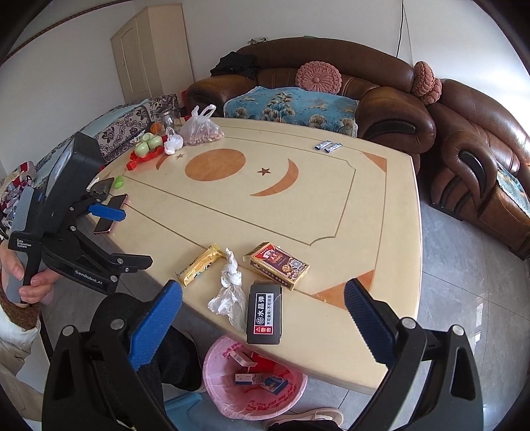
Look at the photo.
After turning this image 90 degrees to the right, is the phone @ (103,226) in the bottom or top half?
top
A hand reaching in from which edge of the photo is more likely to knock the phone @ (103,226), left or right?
left
